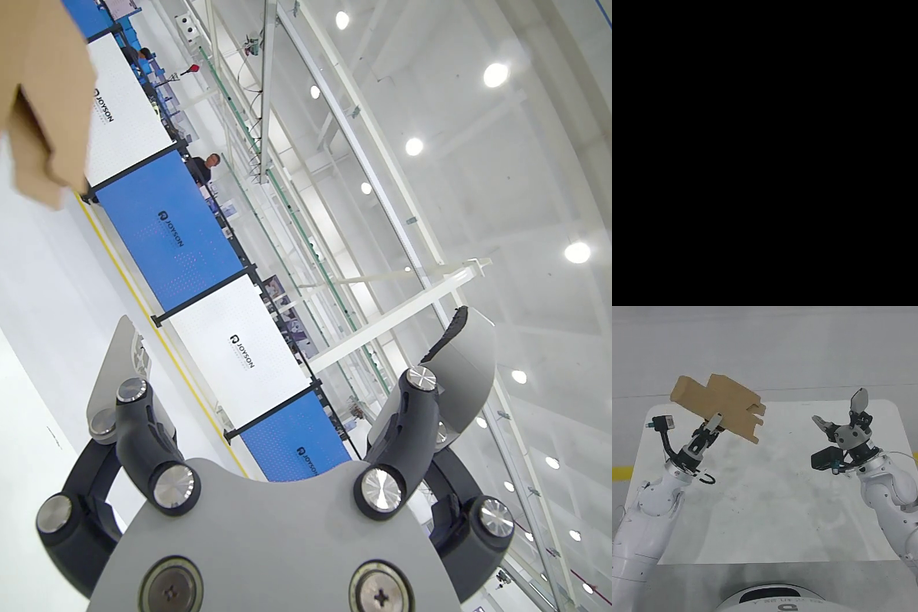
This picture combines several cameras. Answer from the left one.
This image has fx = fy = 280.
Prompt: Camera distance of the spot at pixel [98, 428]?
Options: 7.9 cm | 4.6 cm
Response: 7.9 cm

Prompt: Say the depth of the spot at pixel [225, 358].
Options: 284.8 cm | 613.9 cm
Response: 284.8 cm

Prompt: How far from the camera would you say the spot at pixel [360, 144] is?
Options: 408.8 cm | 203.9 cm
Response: 408.8 cm

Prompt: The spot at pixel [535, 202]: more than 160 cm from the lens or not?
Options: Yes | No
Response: Yes

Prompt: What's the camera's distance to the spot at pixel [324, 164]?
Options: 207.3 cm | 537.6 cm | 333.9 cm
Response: 537.6 cm

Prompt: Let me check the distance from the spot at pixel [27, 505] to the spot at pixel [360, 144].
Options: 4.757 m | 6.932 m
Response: 4.757 m

